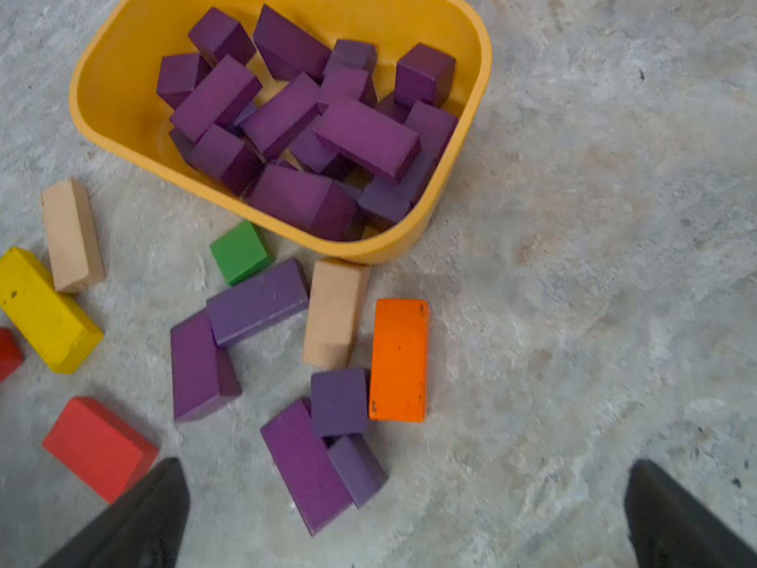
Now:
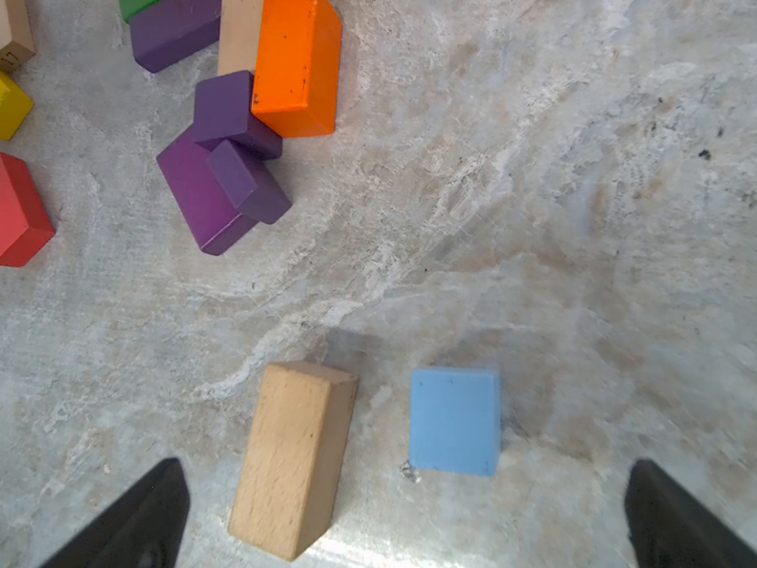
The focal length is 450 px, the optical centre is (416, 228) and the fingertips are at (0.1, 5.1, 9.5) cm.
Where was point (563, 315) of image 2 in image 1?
out of view
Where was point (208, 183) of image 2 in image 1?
[324, 471]
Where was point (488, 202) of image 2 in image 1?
[569, 504]
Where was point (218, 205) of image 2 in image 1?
[333, 493]
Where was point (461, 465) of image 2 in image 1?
out of view
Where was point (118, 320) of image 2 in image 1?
out of view
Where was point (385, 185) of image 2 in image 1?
[477, 476]
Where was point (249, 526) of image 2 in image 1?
out of view
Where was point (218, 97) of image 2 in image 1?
[335, 393]
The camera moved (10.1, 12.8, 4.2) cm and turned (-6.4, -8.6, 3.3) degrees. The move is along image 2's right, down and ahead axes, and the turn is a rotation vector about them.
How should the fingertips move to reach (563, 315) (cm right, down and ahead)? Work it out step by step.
Match in image 1: out of view, so can't triangulate
Depth by eye ≈ 20.1 cm
Right of the camera ≈ 6.6 cm
Down from the camera ≈ 3.6 cm
Offset = (right, down, depth) - fingertips = (6.6, 3.6, 20.1) - (0.1, 5.1, 9.5) = (6.5, -1.5, 10.6) cm
Between the fingers? no
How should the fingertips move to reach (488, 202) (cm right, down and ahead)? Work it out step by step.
Match in image 1: (569, 504)
Lens distortion: small, but non-square pixels can throw off triangulation
Depth by eye ≈ 21.9 cm
Right of the camera = (x - centre x) * depth / focal length = (488 - 416) * 21.9 / 450 = 3.5 cm
Down from the camera = (y - centre y) * depth / focal length = (202 - 228) * 21.9 / 450 = -1.3 cm
Offset = (right, down, depth) - fingertips = (3.5, -1.3, 21.9) - (0.1, 5.1, 9.5) = (3.4, -6.4, 12.4) cm
Between the fingers? no
